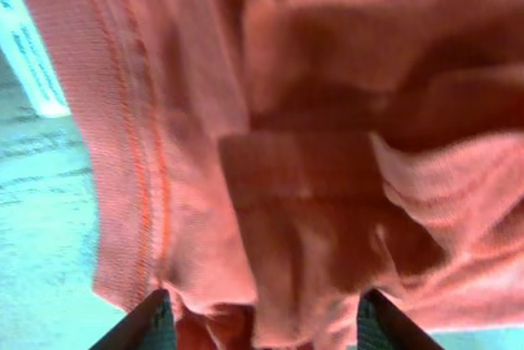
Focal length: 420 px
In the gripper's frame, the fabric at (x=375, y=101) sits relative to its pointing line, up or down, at 3.8 cm up.
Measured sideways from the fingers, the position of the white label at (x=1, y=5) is 5.9 cm to the left.
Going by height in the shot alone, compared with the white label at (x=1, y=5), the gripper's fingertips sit lower.
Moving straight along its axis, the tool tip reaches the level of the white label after 2.9 cm.
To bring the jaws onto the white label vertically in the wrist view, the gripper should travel 6.2 cm up.
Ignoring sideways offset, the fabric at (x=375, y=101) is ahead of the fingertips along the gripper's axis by 3.6 cm.
